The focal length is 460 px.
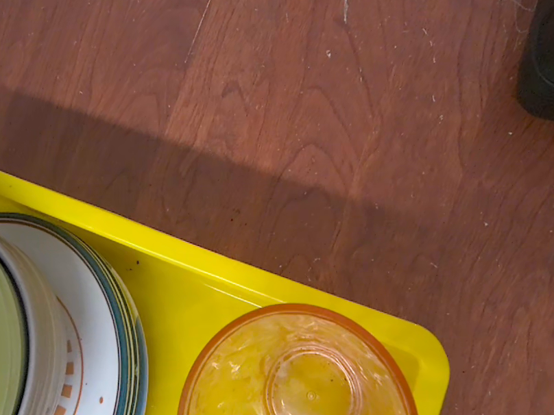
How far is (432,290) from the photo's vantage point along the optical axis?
30.1 centimetres

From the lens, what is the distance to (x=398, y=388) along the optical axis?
15.3cm

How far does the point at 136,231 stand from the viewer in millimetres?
229

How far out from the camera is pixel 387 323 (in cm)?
20.5

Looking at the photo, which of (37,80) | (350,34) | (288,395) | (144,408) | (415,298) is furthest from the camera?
(37,80)

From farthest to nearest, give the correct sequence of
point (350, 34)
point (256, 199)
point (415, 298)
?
1. point (350, 34)
2. point (256, 199)
3. point (415, 298)

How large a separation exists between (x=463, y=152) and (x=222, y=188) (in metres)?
0.165

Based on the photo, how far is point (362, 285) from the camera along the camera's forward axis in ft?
1.006

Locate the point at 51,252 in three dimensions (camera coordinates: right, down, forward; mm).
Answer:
(-147, 28, 286)

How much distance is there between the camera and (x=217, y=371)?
16.1 cm

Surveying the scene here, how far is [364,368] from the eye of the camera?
0.156 m

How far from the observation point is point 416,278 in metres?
0.304

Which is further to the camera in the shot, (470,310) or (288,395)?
(470,310)

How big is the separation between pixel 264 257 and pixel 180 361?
3.46 inches

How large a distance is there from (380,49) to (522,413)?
24.1 cm

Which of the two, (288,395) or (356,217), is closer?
(288,395)

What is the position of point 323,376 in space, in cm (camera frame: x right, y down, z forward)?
(1.5, 5.5, 15.7)

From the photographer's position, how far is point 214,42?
1.204 feet

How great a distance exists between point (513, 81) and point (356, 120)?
4.06 inches

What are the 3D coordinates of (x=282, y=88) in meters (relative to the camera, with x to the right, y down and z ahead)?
(0.001, -0.080, 0.350)

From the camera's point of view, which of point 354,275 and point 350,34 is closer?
point 354,275

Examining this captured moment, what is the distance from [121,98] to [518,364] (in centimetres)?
32.8

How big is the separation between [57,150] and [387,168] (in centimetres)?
25.3
